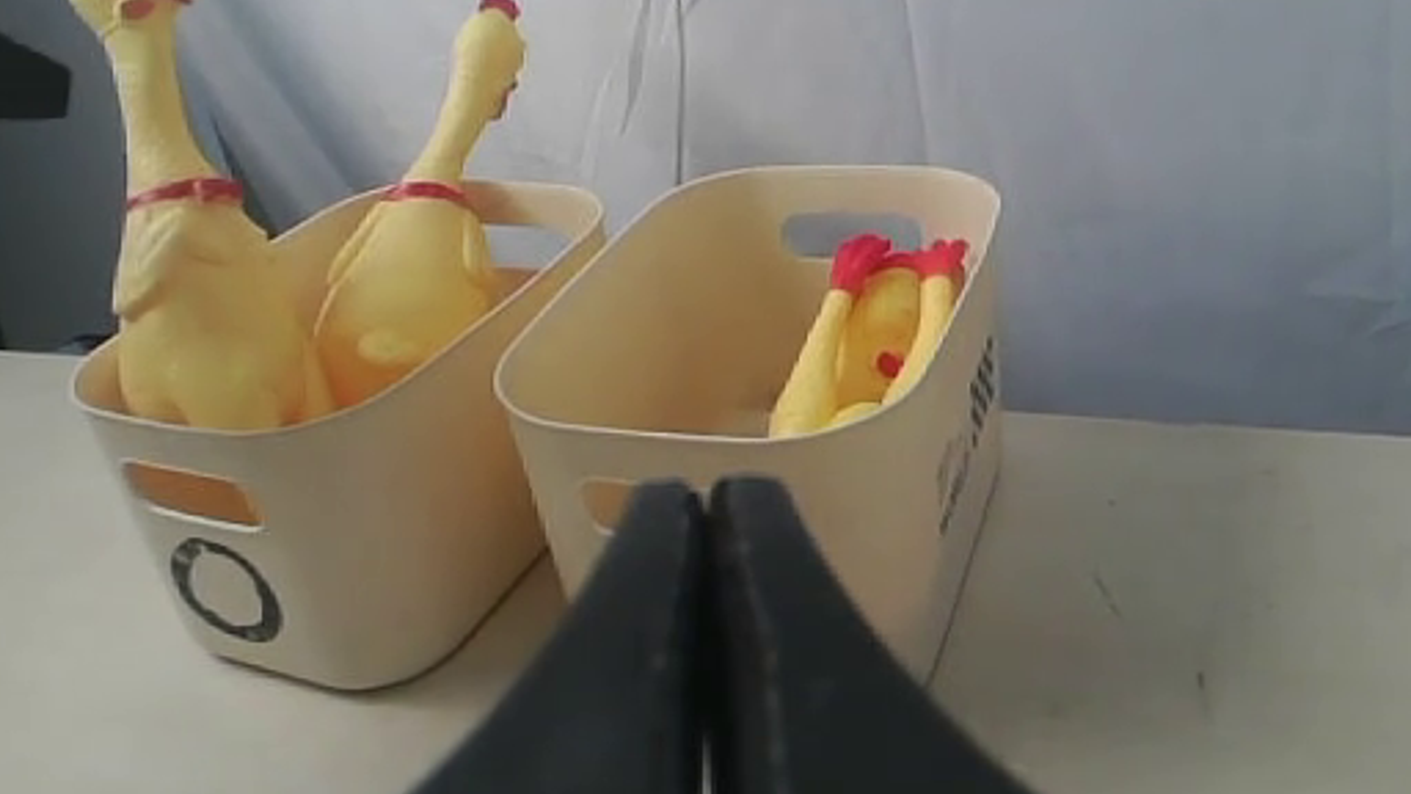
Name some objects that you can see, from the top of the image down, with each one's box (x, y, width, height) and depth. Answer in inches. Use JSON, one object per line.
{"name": "beige plastic bin", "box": [496, 168, 504, 510], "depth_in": 26.5}
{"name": "beige plastic bin", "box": [72, 182, 532, 507], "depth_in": 21.3}
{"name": "yellow rubber chicken", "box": [769, 234, 198, 204], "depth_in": 24.7}

